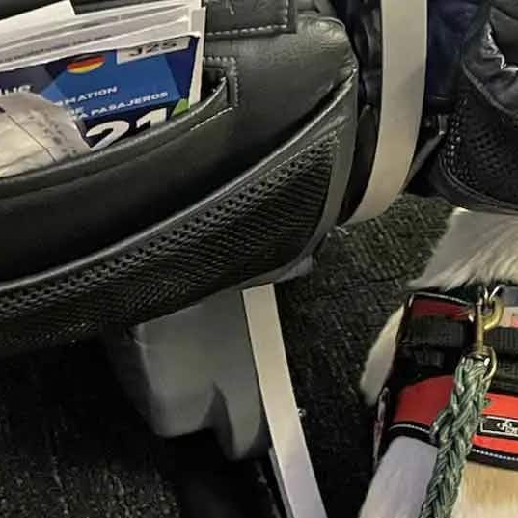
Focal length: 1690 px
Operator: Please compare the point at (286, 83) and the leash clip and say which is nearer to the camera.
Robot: The point at (286, 83)
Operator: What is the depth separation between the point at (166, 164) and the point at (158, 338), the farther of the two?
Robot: 307 mm
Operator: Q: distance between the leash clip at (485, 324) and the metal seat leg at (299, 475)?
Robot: 253 mm
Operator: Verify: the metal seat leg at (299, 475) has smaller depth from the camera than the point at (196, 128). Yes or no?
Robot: No
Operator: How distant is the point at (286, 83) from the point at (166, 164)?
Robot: 92 mm
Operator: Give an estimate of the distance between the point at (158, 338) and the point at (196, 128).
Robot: 351 mm
